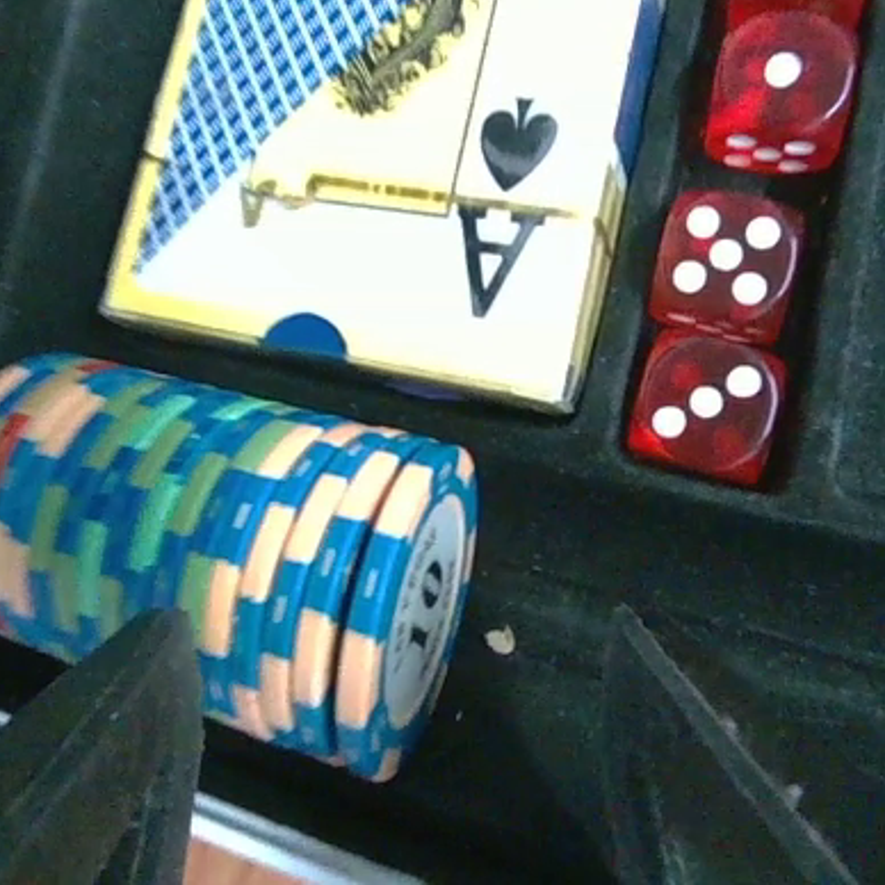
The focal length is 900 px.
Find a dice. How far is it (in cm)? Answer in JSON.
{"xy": [708, 395], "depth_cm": 10.5}
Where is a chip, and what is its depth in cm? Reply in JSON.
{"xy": [404, 610], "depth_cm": 9.6}
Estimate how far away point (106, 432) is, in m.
0.108
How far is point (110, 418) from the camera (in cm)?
11.0
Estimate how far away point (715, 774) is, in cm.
6.0
